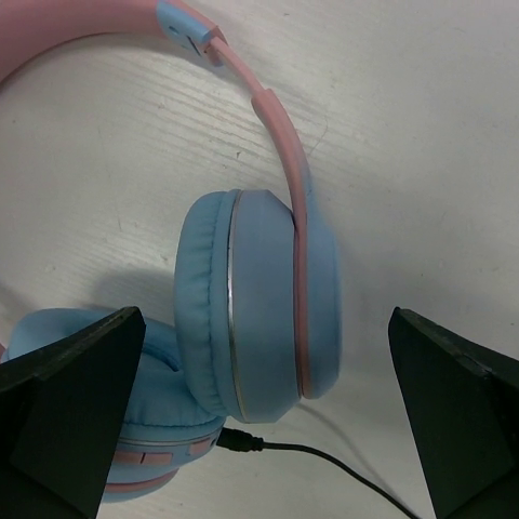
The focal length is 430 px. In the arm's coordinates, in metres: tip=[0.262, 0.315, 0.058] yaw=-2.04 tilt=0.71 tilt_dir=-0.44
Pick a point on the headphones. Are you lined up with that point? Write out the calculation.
Headphones: at (253, 345)
Spot straight below the gripper: (263, 317)
Offset right in the image: about -0.002 m
Offset up in the image: about -0.003 m
Image right, in the arm's axes = (cos(yaw), sin(yaw)) = (cos(-2.04), sin(-2.04)) = (-0.452, -0.892)
Image up, in the arm's axes = (-sin(yaw), cos(yaw)) = (0.892, -0.452)
Move = offset right * image right + offset up * image up = -0.002 * (-0.452, -0.892) + (-0.003) * (0.892, -0.452) = (-0.002, 0.003) m
New position = tip + move = (0.262, 0.315) + (-0.002, 0.003) = (0.260, 0.318) m
Length of the move = sqrt((-0.002)^2 + 0.003^2) = 0.004 m
Lined up (within 0.02 m)? 0.004 < 0.02, so yes
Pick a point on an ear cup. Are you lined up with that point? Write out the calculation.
Ear cup: at (200, 289)
Spot straight below the gripper: (263, 317)
Offset right in the image: about -0.018 m
Offset up in the image: about 0.013 m
Image right, in the arm's axes = (cos(yaw), sin(yaw)) = (cos(-2.04), sin(-2.04)) = (-0.452, -0.892)
Image up, in the arm's axes = (-sin(yaw), cos(yaw)) = (0.892, -0.452)
Move = offset right * image right + offset up * image up = -0.018 * (-0.452, -0.892) + 0.013 * (0.892, -0.452) = (0.020, 0.010) m
New position = tip + move = (0.262, 0.315) + (0.020, 0.010) = (0.282, 0.325) m
Length of the move = sqrt(0.020^2 + 0.010^2) = 0.022 m
Lined up (within 0.02 m)? 0.022 >= 0.02, so no
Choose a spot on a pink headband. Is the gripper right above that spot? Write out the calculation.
Pink headband: at (5, 32)
Spot straight below the gripper: (263, 317)
Offset right in the image: about -0.104 m
Offset up in the image: about 0.109 m
Image right, in the arm's axes = (cos(yaw), sin(yaw)) = (cos(-2.04), sin(-2.04)) = (-0.452, -0.892)
Image up, in the arm's axes = (-sin(yaw), cos(yaw)) = (0.892, -0.452)
Move = offset right * image right + offset up * image up = -0.104 * (-0.452, -0.892) + 0.109 * (0.892, -0.452) = (0.144, 0.044) m
New position = tip + move = (0.262, 0.315) + (0.144, 0.044) = (0.406, 0.359) m
Length of the move = sqrt(0.144^2 + 0.044^2) = 0.151 m
Lined up (within 0.02 m)? 0.151 >= 0.02, so no
